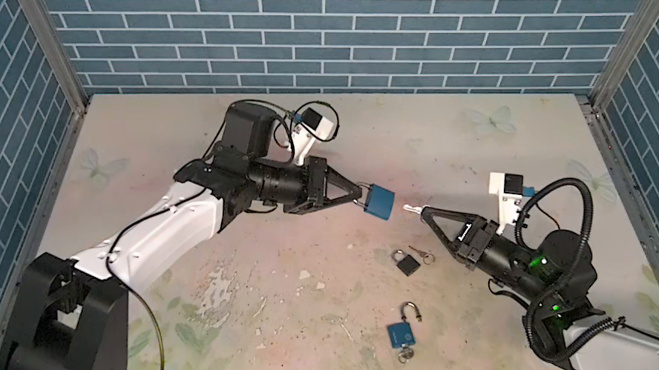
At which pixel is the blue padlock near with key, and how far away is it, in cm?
(401, 334), 88.3 cm
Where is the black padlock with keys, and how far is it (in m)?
(408, 263), 0.978 m
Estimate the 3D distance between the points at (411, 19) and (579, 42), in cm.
37.1
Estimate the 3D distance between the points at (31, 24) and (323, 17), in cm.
57.7
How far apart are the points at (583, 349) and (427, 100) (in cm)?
71.0
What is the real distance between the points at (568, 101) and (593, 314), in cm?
69.7
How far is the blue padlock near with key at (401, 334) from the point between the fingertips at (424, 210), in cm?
22.8
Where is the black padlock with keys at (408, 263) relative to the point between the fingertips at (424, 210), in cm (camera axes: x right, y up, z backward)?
0.5, -11.6, -17.9
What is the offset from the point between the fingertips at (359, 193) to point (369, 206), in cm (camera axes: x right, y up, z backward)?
1.5, -1.9, 0.0
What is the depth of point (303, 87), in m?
1.25
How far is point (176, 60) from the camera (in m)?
1.19
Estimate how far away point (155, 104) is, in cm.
124.1
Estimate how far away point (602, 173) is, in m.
1.12
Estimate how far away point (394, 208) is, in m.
0.81
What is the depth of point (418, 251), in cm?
99.6
